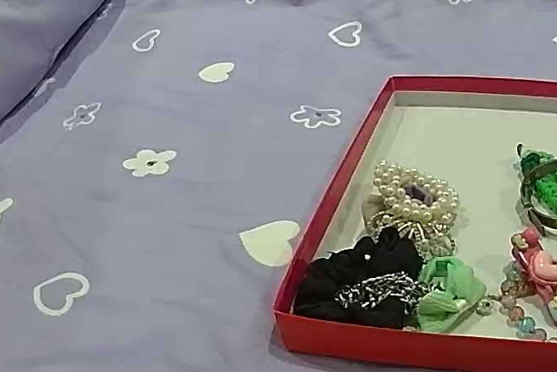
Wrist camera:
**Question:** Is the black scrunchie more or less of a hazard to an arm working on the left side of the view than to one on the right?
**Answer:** Less.

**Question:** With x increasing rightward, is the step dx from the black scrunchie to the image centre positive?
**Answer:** No.

